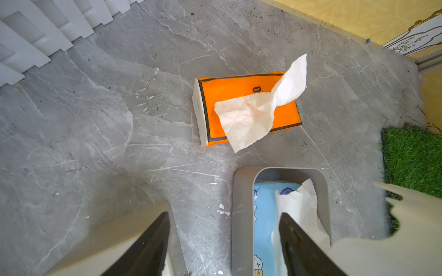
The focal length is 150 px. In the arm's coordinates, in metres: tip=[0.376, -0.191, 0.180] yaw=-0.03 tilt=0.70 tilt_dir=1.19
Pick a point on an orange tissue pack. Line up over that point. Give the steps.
Orange tissue pack: at (227, 91)
Where the gripper would land: (193, 185)
Error right in the image ≈ 0.031 m
Error up in the image ≈ 0.123 m
Image right, in the arm's axes = (cos(yaw), sin(yaw)) = (cos(-0.03), sin(-0.03)) = (1.000, -0.030)
Image up, in the arm's axes = (-sin(yaw), cos(yaw)) = (0.030, 1.000)
Move = error right × image right + error up × image up = 0.031 × (1.000, -0.030) + 0.123 × (0.030, 1.000) = (0.035, 0.122) m
Goal = tip + move = (0.376, -0.191) + (0.035, 0.122) = (0.411, -0.069) m
Distance to move = √(0.035² + 0.122²) = 0.127 m
Lined up before moving (within 0.02 m)? 0.127 ≥ 0.02, so no
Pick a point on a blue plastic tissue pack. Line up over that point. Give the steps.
Blue plastic tissue pack: at (264, 214)
Where the gripper would land: (193, 185)
Error right in the image ≈ 0.095 m
Error up in the image ≈ -0.035 m
Image right, in the arm's axes = (cos(yaw), sin(yaw)) = (cos(-0.03), sin(-0.03)) = (1.000, -0.030)
Image up, in the arm's axes = (-sin(yaw), cos(yaw)) = (0.030, 1.000)
Move = error right × image right + error up × image up = 0.095 × (1.000, -0.030) + (-0.035) × (0.030, 1.000) = (0.094, -0.038) m
Goal = tip + move = (0.376, -0.191) + (0.094, -0.038) = (0.470, -0.229) m
Distance to move = √(0.094² + (-0.038)²) = 0.101 m
Lined up before moving (within 0.02 m)? 0.101 ≥ 0.02, so no
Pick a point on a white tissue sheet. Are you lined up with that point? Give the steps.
White tissue sheet: at (249, 119)
Where the gripper would land: (193, 185)
Error right in the image ≈ 0.052 m
Error up in the image ≈ 0.082 m
Image right, in the arm's axes = (cos(yaw), sin(yaw)) = (cos(-0.03), sin(-0.03)) = (1.000, -0.030)
Image up, in the arm's axes = (-sin(yaw), cos(yaw)) = (0.030, 1.000)
Move = error right × image right + error up × image up = 0.052 × (1.000, -0.030) + 0.082 × (0.030, 1.000) = (0.054, 0.080) m
Goal = tip + move = (0.376, -0.191) + (0.054, 0.080) = (0.430, -0.111) m
Distance to move = √(0.054² + 0.080²) = 0.097 m
Lined up (within 0.02 m)? 0.097 ≥ 0.02, so no
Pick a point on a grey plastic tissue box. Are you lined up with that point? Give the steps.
Grey plastic tissue box: at (241, 214)
Where the gripper would land: (193, 185)
Error right in the image ≈ 0.065 m
Error up in the image ≈ -0.036 m
Image right, in the arm's axes = (cos(yaw), sin(yaw)) = (cos(-0.03), sin(-0.03)) = (1.000, -0.030)
Image up, in the arm's axes = (-sin(yaw), cos(yaw)) = (0.030, 1.000)
Move = error right × image right + error up × image up = 0.065 × (1.000, -0.030) + (-0.036) × (0.030, 1.000) = (0.064, -0.038) m
Goal = tip + move = (0.376, -0.191) + (0.064, -0.038) = (0.440, -0.229) m
Distance to move = √(0.064² + (-0.038)²) = 0.074 m
Lined up (within 0.02 m)? 0.074 ≥ 0.02, so no
